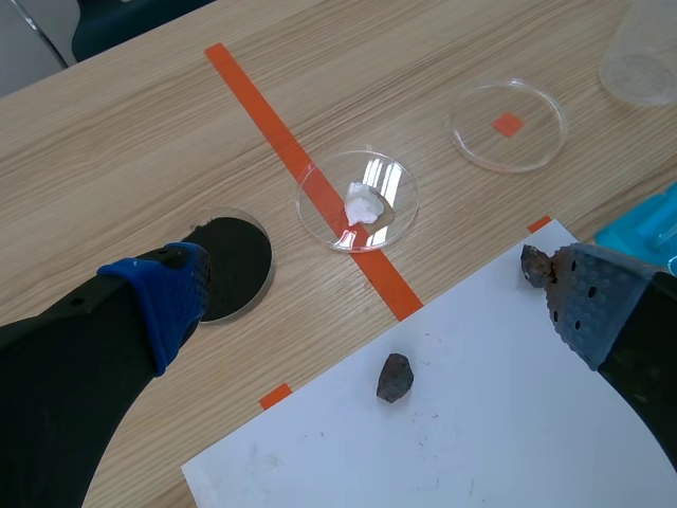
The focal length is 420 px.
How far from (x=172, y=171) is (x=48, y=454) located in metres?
0.303

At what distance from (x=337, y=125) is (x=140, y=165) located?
0.166 meters

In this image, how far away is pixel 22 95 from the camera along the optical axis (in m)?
0.383

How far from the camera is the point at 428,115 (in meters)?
0.344

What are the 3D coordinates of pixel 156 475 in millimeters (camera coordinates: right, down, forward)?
(-109, 125, 241)

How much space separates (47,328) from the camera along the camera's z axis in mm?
64

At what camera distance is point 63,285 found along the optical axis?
11.70 inches

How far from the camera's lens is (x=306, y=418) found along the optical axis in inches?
9.79

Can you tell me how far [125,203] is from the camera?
0.325 metres

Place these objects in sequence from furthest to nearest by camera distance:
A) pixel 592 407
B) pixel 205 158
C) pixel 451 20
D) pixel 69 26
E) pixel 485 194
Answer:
pixel 69 26 → pixel 451 20 → pixel 205 158 → pixel 485 194 → pixel 592 407

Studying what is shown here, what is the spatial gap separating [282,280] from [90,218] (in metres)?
0.165

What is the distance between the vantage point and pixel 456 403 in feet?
0.810

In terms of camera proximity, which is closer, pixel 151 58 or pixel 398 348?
pixel 398 348

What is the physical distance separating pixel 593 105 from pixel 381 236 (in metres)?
0.214

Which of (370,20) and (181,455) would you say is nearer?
(181,455)

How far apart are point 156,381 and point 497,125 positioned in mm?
315

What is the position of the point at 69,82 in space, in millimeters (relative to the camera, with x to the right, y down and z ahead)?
(-258, -170, 388)

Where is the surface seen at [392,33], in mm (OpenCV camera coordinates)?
(48, -215, 390)

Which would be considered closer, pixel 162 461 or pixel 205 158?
pixel 162 461

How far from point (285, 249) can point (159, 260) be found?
20.3cm

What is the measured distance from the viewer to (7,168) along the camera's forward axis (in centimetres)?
34.7

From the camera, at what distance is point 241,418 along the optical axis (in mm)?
251

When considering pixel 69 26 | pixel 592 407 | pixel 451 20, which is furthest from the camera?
pixel 69 26
